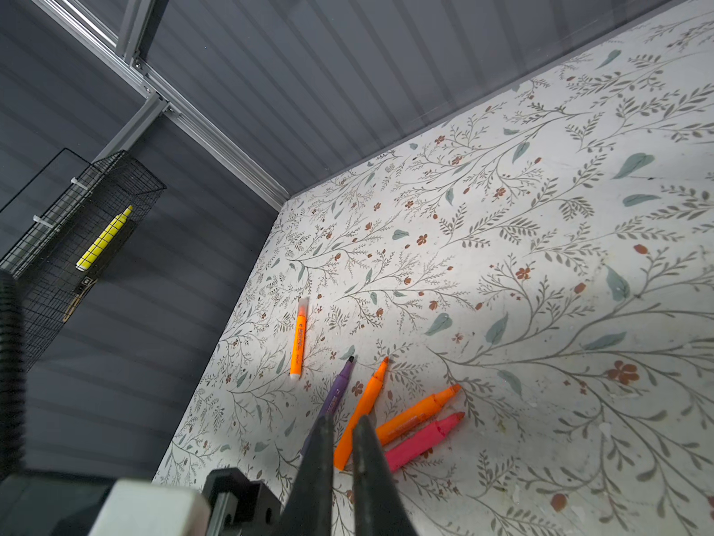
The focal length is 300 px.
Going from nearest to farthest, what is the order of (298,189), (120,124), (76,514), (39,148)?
1. (76,514)
2. (39,148)
3. (120,124)
4. (298,189)

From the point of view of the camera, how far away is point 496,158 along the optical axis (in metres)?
0.401

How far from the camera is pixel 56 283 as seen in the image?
1.735 feet

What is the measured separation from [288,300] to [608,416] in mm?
471

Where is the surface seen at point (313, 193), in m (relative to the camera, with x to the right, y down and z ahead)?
(-0.115, -0.179, 0.759)

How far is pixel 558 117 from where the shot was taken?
0.367m

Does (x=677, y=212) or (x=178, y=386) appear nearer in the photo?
(x=677, y=212)

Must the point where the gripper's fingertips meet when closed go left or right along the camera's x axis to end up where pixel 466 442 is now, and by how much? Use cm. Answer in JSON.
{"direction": "right", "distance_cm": 9.6}

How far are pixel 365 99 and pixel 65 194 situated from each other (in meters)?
0.597

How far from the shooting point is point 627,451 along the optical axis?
20.0 cm

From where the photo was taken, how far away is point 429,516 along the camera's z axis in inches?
9.93

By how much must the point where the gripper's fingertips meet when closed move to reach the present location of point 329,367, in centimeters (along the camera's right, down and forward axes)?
(-3.4, 7.8, 31.6)

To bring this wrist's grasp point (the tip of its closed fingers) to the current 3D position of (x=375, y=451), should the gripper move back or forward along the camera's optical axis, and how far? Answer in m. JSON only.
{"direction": "back", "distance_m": 0.019}

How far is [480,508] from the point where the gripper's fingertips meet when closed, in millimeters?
207

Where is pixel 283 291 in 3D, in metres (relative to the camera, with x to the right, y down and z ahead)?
(-0.151, 0.044, 0.604)

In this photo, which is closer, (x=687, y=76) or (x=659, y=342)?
(x=659, y=342)

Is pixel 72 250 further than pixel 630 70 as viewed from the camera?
Yes

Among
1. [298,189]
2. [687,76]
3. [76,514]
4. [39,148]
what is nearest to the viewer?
[76,514]

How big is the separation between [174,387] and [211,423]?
193mm

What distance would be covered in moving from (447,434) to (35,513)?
0.272 metres

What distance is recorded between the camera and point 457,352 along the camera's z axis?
306 millimetres

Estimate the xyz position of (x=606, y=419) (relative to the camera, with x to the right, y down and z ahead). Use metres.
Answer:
(0.170, 0.097, 0.214)

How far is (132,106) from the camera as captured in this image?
0.655 m

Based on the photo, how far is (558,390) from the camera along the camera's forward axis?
239mm

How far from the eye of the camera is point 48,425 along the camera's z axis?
1.688 feet

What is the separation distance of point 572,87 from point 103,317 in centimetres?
85.5

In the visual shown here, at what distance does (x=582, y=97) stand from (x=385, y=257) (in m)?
0.296
